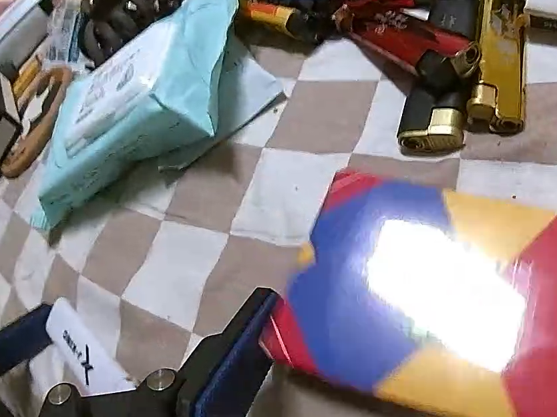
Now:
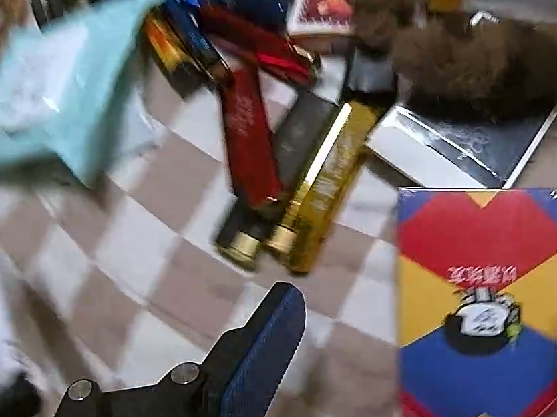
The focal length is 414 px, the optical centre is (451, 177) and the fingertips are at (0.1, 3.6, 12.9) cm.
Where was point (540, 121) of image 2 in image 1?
out of view
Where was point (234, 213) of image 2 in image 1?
[411, 105]
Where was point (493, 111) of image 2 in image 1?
out of view
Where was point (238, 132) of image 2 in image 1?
[395, 29]
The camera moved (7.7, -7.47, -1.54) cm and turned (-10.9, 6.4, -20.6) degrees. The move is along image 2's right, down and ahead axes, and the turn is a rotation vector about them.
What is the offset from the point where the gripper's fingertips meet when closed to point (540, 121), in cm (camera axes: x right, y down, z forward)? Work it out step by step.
In image 1: out of view, so can't triangulate
Estimated depth ~ 17.4 cm
Right of the camera ~ 3.9 cm
Down from the camera ~ -2.4 cm
From the fingertips = (right, down, depth) - fingertips = (3.9, -2.4, 17.4) - (0.1, 3.6, 12.9) = (3.8, -6.0, 4.5) cm
If I closed now, would that point be between the fingertips? no
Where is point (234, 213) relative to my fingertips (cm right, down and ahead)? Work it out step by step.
In image 1: (411, 105)
Lens distortion: noticeable, but triangulation still works here
Corrected for the turn = (411, 105) rotated by (10.9, -6.4, 20.6) degrees = (406, 1)
Parallax in y = 1 - 213 = -212 px
Pixels from centre = 1 - 177 = -176 px
Depth = (focal length * move down - pixels from centre * move ahead) / parallax = (414 * (-7.47) - (-176) * (-1.54)) / (-212) = (-3092.58 - 271.04) / (-212) = -3363.62 / (-212) = 15.9 cm
Right of the camera ~ -9.3 cm
Down from the camera ~ 1.5 cm
From the fingertips = (right, down, depth) - fingertips = (-9.3, 1.5, 15.9) - (0.1, 3.6, 12.9) = (-9.4, -2.1, 3.0) cm
If I closed now, would that point be between the fingertips? no
